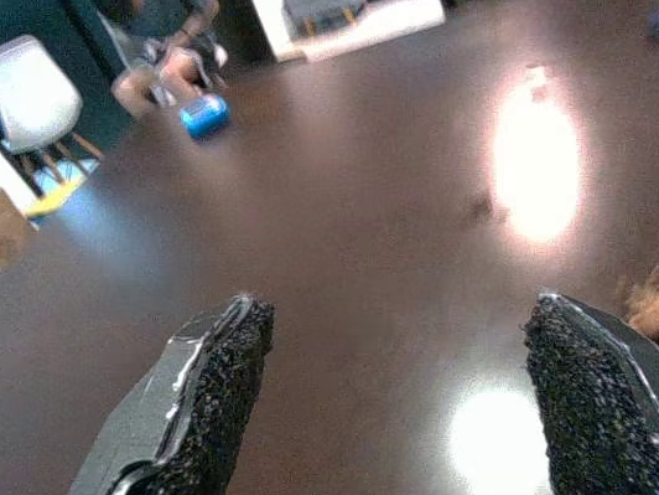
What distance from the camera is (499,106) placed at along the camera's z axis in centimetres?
48.3

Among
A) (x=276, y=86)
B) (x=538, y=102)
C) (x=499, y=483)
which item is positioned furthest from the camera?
(x=276, y=86)

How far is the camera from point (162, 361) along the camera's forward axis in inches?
3.23

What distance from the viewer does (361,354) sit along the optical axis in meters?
0.286

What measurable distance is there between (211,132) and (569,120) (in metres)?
0.523

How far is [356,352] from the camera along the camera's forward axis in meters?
0.287

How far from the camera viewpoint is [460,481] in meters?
0.208

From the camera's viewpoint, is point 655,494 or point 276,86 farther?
point 276,86

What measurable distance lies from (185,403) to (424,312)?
0.232m

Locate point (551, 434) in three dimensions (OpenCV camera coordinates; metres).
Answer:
(0.042, 0.036, 0.095)

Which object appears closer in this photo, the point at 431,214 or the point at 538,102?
the point at 431,214

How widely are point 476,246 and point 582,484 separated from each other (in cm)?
25.0

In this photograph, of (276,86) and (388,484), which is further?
(276,86)

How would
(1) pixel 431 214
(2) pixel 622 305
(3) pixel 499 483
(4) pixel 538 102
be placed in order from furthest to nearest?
(4) pixel 538 102 → (1) pixel 431 214 → (2) pixel 622 305 → (3) pixel 499 483

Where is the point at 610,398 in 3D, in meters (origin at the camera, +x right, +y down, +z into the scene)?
(0.043, 0.023, 0.076)

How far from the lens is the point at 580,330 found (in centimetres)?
8.9

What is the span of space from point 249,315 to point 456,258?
0.238 meters

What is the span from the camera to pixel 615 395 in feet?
0.247

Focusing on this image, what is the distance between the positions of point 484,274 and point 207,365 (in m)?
0.245

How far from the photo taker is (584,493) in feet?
0.263

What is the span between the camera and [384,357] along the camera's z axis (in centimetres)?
27.7

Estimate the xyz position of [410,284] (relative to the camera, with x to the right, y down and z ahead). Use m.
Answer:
(0.051, 0.023, 0.317)
